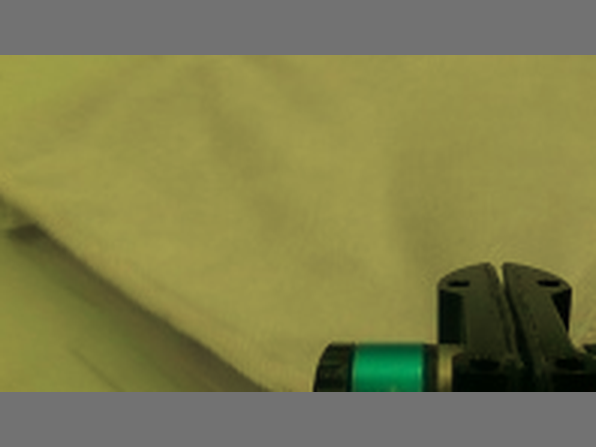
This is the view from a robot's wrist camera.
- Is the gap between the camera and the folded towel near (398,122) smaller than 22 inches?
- Yep
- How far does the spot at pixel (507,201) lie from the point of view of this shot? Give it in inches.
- 8.9 inches
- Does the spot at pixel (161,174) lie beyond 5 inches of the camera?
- Yep
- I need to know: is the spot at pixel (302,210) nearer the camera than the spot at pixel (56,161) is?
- Yep
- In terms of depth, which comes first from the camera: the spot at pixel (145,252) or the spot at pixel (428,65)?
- The spot at pixel (145,252)
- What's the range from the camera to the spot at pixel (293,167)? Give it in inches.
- 10.4 inches
